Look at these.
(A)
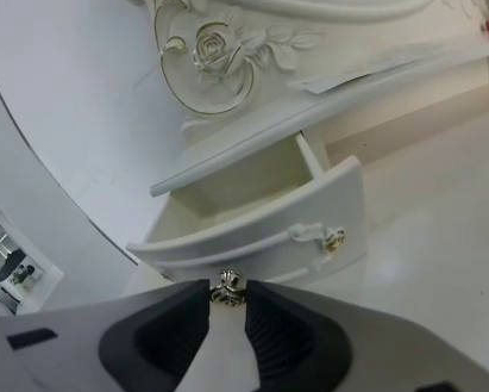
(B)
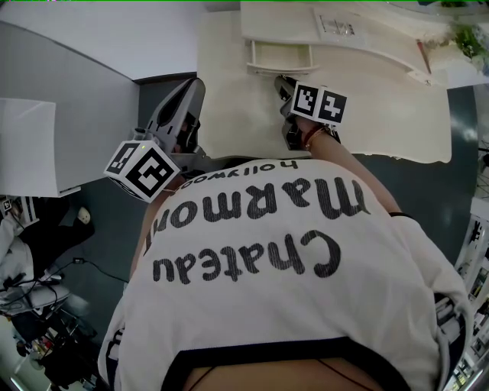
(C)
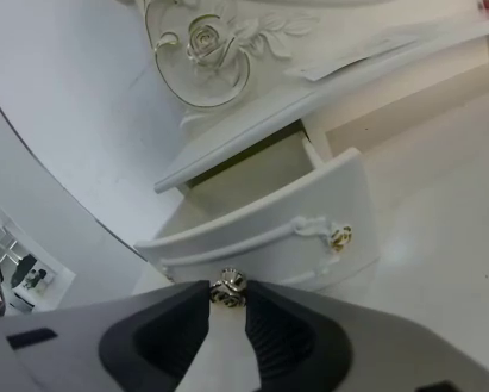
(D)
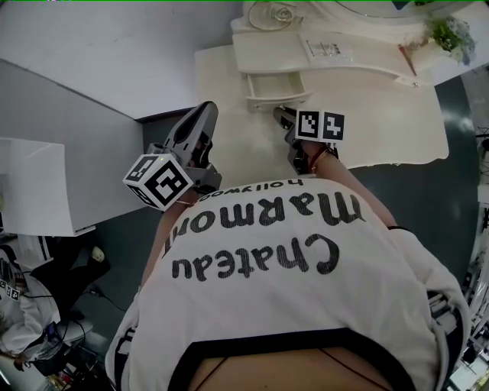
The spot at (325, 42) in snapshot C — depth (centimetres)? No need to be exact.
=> 17
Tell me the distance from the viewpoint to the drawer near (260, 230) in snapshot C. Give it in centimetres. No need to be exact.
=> 10
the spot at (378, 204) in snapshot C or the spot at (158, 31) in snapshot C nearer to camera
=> spot at (378, 204) in snapshot C
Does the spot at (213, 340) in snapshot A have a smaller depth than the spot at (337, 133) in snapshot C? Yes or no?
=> Yes.
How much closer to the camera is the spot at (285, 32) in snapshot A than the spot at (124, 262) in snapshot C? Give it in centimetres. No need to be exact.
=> 54
